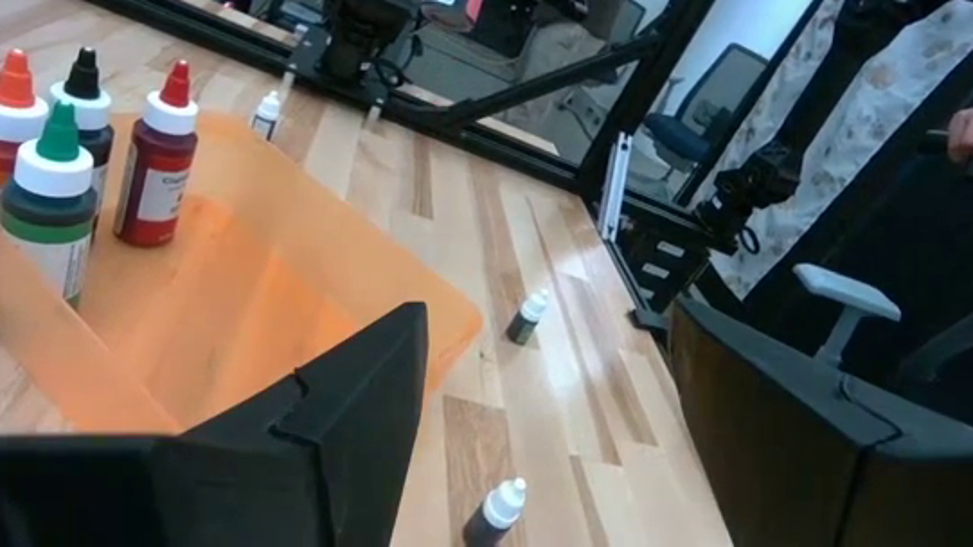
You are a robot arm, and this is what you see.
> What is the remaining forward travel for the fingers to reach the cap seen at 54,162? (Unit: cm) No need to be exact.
~15 centimeters
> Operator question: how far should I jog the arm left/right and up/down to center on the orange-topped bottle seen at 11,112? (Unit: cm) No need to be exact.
Left by 24 centimeters, then up by 1 centimeter
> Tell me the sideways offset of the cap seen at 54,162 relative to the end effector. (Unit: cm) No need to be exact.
Left by 21 centimeters
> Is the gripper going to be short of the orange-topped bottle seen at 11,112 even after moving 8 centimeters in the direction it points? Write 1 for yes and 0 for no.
1
